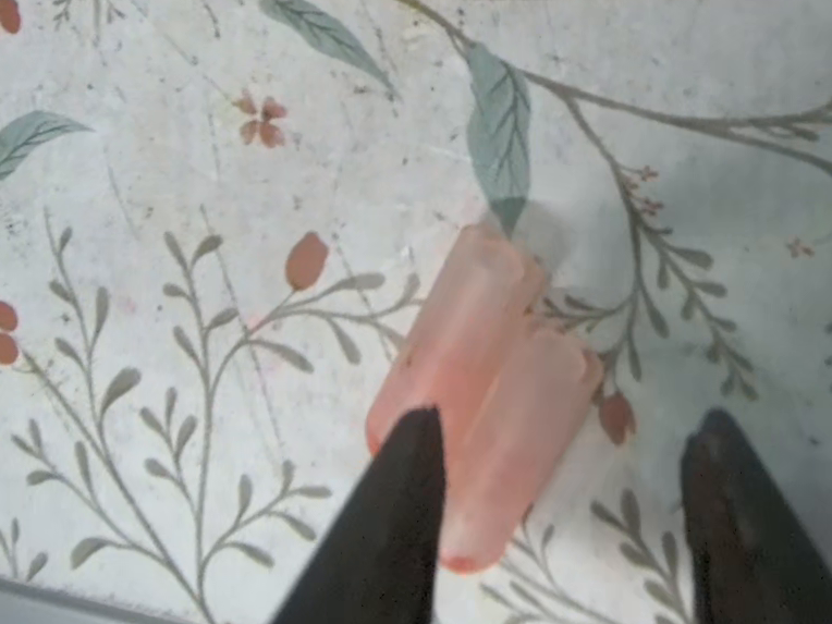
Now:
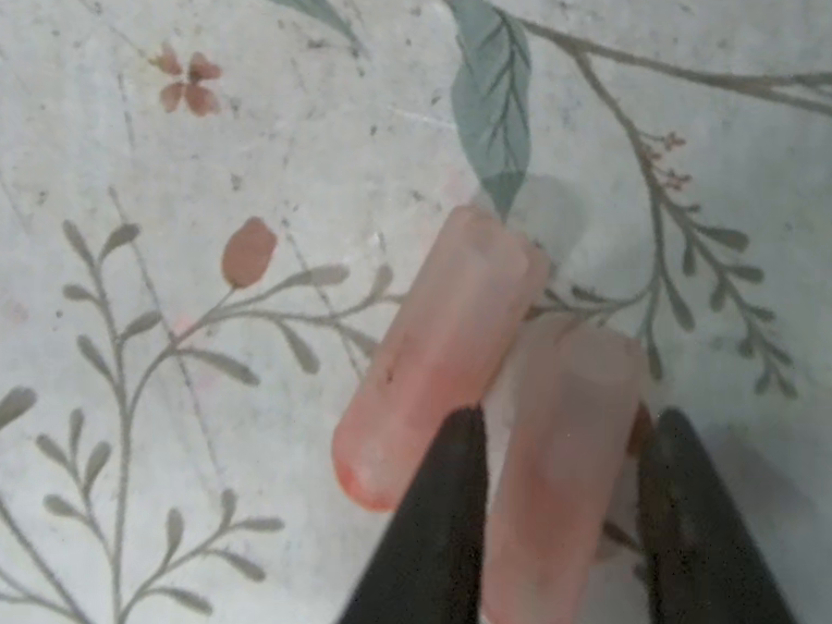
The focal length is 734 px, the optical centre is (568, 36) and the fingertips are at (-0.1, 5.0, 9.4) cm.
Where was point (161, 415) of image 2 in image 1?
[237, 395]
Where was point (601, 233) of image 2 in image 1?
[588, 250]
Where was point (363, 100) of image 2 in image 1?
[396, 136]
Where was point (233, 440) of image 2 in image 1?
[292, 418]
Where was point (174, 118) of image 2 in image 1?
[250, 149]
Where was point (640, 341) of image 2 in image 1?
[621, 345]
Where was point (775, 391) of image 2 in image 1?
[739, 393]
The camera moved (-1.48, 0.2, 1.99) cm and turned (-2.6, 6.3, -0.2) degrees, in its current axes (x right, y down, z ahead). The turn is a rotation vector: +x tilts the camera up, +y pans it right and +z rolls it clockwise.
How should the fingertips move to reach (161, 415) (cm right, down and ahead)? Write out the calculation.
Same point in image 1: (237, 395)
Lens distortion: small, but non-square pixels can throw off triangulation
Depth: about 11.5 cm
Right of the camera: about -6.4 cm
Down from the camera: about 5.6 cm
Offset = (right, down, depth) - fingertips = (-6.4, 5.6, 11.5) - (-0.1, 5.0, 9.4) = (-6.3, 0.6, 2.1) cm
Would the fingertips close on that exact spot? no
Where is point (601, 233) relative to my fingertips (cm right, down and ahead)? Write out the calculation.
Same point in image 1: (588, 250)
Lens distortion: small
Corrected for the turn = (588, 250) rotated by (2.6, -6.3, 0.2) degrees = (507, 215)
Shift in x = 507 - 601 = -94 px
Pixels from centre = 507 - 568 = -61 px
Depth = (focal length * move right - pixels from centre * move ahead) / shift = (734 * (-1.48) - (-61) * 1.99) / (-94) = (-1086.32 - (-121.39)) / (-94) = -964.93 / (-94) = 10.3 cm
Right of the camera: about 0.5 cm
Down from the camera: about 2.6 cm
Offset = (right, down, depth) - fingertips = (0.5, 2.6, 10.3) - (-0.1, 5.0, 9.4) = (0.6, -2.4, 0.9) cm
Would the fingertips close on that exact spot? no
